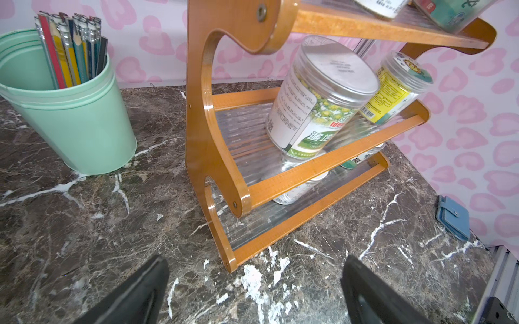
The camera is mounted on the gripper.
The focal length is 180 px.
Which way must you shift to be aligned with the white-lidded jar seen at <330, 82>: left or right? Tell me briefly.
Right, as far as I can tell.
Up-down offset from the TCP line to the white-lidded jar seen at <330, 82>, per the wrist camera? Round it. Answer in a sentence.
Shift 3 inches up to line up.
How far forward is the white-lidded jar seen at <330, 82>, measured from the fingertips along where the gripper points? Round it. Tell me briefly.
About 4 inches.
